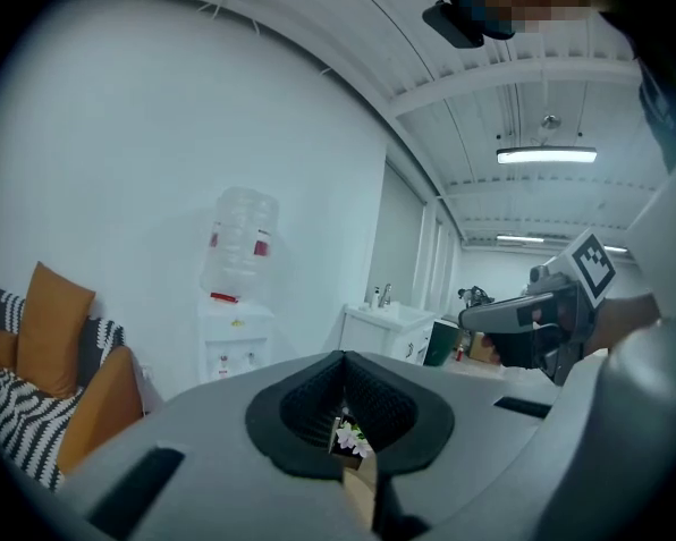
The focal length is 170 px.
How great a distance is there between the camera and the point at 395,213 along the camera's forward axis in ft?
6.87

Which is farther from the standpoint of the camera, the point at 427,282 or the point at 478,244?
the point at 478,244

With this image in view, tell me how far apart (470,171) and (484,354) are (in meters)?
2.99

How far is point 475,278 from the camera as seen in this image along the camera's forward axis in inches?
167.34

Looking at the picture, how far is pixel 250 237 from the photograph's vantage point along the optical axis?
0.61m

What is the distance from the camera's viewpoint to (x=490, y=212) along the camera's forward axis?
296.6 centimetres

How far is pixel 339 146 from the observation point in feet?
3.85

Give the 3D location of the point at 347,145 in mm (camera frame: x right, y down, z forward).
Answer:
(75, -1032, 1221)

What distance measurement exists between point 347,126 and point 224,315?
1.62 meters

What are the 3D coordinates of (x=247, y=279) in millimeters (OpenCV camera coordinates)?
(-357, 37, 635)

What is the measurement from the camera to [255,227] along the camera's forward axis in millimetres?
622

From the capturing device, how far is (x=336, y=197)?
120.4cm

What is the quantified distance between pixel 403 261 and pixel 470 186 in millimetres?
1847

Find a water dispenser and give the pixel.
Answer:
(238, 285)

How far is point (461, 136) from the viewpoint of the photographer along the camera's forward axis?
1460 mm

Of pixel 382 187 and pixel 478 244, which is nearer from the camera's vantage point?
pixel 382 187

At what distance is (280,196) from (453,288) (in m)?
4.99

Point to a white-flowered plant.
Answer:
(347,438)

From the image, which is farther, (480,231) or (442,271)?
(480,231)
